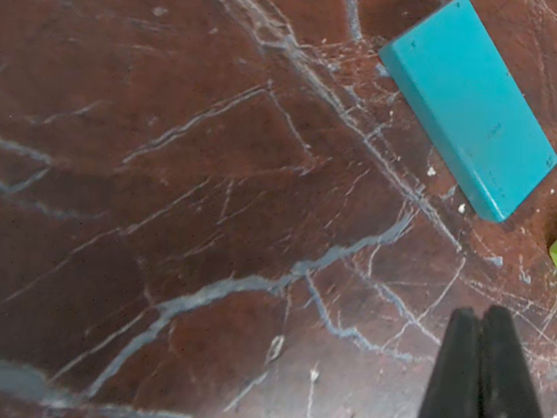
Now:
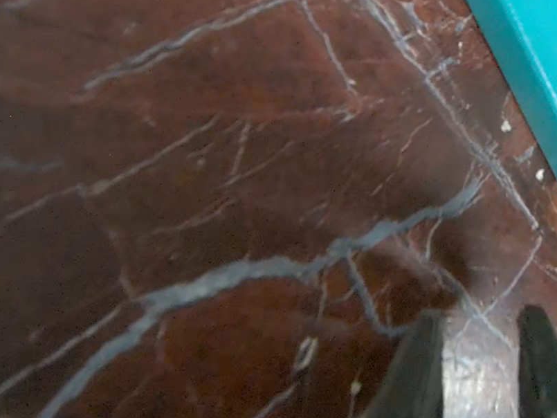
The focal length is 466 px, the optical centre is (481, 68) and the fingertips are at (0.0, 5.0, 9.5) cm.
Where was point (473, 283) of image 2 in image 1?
[408, 295]
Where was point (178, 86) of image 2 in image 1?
[184, 157]
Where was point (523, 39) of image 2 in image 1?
[432, 109]
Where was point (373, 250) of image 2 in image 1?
[326, 270]
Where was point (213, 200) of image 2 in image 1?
[208, 235]
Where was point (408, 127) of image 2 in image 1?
[351, 177]
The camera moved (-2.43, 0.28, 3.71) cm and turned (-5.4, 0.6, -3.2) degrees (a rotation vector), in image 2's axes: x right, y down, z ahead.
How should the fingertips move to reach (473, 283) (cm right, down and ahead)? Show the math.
In image 1: (408, 295)
Lens distortion: small
With the camera's turn undone = (408, 295) rotated by (5.4, -0.6, 3.2) degrees = (395, 239)
Shift in x = 395 - 473 = -78 px
Pixels from centre = 395 - 481 = -86 px
Depth = (focal length * move right - pixels from centre * move ahead) / shift = (466 * (-2.43) - (-86) * 3.71) / (-78) = (-1132.38 - (-319.06)) / (-78) = -813.32 / (-78) = 10.4 cm
Right of the camera: about -0.2 cm
Down from the camera: about 4.5 cm
Offset = (right, down, depth) - fingertips = (-0.2, 4.5, 10.4) - (0.0, 5.0, 9.5) = (-0.2, -0.5, 0.9) cm
Would closing now pinch that exact spot? maybe
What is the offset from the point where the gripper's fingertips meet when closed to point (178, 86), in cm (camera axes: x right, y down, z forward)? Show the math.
In image 1: (184, 157)
Lens distortion: small, but non-square pixels can throw off triangulation
Depth by eye: about 7.6 cm
Right of the camera = (x - centre x) * depth / focal length = (178 - 481) * 7.6 / 466 = -4.9 cm
Down from the camera = (y - centre y) * depth / focal length = (86 - 68) * 7.6 / 466 = 0.3 cm
Offset = (right, down, depth) - fingertips = (-4.9, 0.3, 7.6) - (0.0, 5.0, 9.5) = (-4.9, -4.7, -1.9) cm
Would closing now pinch that exact spot? no
